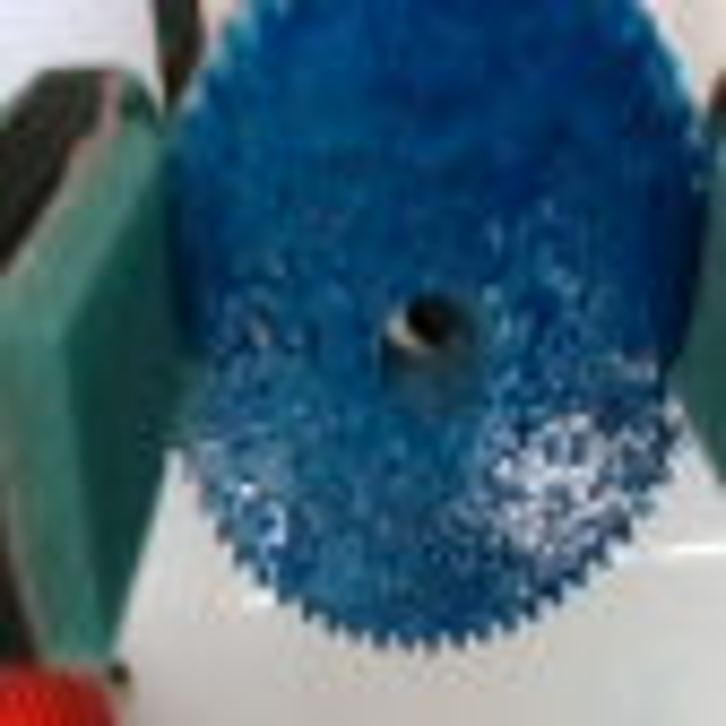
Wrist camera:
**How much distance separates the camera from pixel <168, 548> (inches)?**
Roughly 13 inches.

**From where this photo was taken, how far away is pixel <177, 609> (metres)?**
Its depth is about 0.34 metres.

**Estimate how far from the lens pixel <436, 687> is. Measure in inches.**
Its depth is about 13 inches.

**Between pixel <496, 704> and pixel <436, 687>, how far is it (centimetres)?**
They're about 4 centimetres apart.

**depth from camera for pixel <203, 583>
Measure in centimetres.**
Close to 34 centimetres.

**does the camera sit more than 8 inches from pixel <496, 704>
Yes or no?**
Yes.

